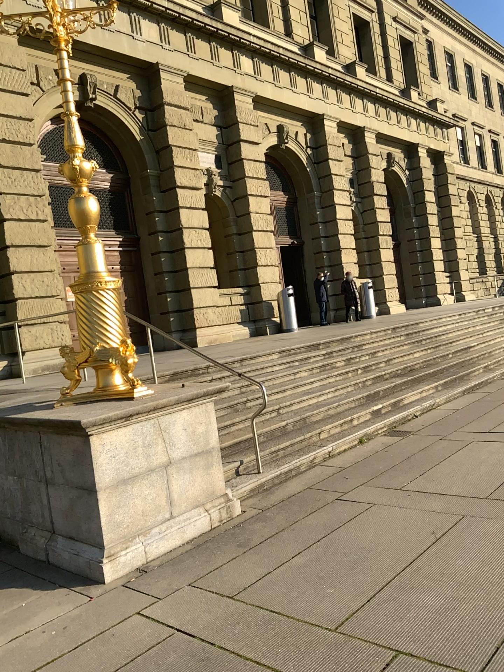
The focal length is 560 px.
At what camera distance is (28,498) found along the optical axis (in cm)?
450

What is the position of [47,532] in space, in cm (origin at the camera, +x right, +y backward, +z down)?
(-161, -443, 162)

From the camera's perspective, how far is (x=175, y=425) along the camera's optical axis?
14.6 feet

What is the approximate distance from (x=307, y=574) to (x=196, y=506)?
1.35 metres

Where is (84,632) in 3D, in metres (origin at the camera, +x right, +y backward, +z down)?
(-0.94, -3.16, 1.72)

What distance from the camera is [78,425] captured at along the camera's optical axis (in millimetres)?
4008

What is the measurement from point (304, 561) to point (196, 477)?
126cm

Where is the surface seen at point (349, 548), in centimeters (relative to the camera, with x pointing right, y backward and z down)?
(66, -376, 148)

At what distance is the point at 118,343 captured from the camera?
4.62 meters

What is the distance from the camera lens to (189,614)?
320 cm

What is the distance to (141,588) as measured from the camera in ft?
12.0

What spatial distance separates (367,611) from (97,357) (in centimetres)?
283

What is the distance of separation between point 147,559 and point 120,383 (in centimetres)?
138

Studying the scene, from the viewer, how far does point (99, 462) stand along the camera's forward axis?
394 centimetres

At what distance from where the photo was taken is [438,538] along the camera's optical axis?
3.73 meters

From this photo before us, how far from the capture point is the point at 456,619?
2.77 m
